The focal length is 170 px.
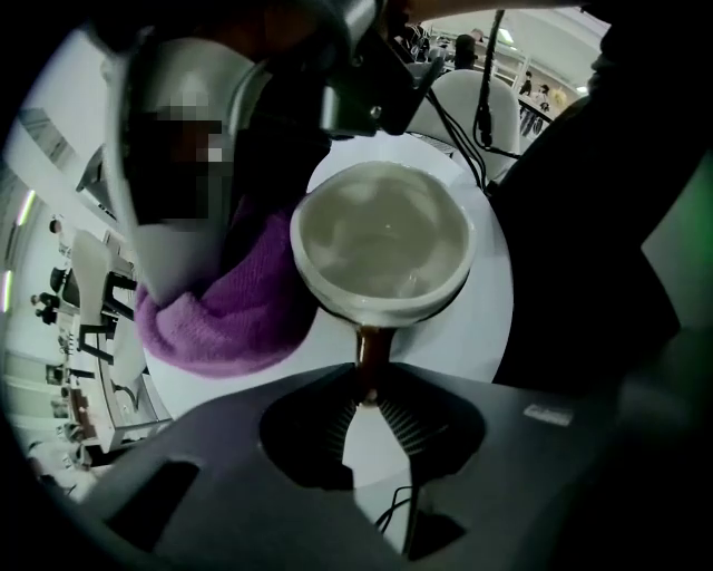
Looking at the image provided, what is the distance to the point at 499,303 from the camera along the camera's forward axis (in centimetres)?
15.0

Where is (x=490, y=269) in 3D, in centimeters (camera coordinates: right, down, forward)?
(14.3, -1.5, 16.1)

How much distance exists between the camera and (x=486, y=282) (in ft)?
0.515

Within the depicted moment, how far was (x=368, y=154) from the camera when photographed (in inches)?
8.54

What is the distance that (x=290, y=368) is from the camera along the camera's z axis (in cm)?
13.2

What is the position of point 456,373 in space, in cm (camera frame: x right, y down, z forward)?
(8.6, 8.3, 13.2)

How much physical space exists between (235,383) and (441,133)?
803 millimetres

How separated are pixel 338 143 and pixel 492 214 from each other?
0.843 feet

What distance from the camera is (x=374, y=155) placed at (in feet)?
0.710

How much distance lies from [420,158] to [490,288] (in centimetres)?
20.9

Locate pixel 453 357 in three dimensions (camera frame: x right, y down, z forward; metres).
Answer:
(0.084, 0.069, 0.137)

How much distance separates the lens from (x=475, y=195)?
192mm

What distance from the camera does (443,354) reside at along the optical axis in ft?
0.454

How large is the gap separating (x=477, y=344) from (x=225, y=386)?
0.809 ft

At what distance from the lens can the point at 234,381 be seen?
0.123 m

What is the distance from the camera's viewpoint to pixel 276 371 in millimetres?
130

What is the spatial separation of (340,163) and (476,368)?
301mm
